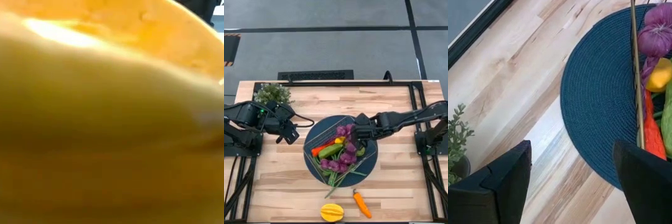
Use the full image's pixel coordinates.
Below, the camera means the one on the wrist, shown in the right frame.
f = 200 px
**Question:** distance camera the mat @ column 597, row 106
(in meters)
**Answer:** ~0.374 meters

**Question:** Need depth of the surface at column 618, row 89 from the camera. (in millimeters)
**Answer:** ~380 millimeters

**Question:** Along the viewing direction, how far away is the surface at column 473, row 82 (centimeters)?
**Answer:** ~41.1 centimeters

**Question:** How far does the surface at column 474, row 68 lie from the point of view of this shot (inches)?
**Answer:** ~16.5 inches

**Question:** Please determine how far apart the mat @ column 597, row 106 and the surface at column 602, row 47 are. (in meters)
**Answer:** ~0.126 meters

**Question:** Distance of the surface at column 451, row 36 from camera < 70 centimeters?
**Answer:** No

